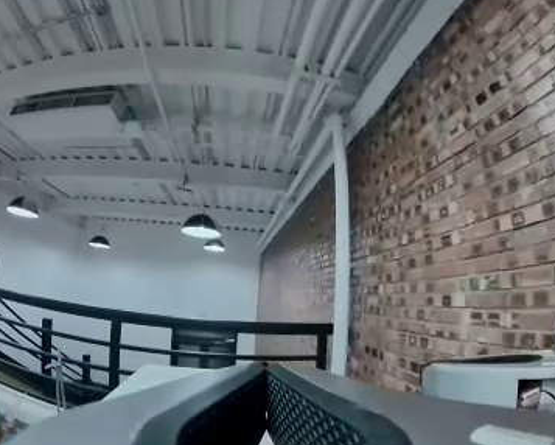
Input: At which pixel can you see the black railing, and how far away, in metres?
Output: (145, 319), 1.32 m
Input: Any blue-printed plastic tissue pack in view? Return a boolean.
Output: False
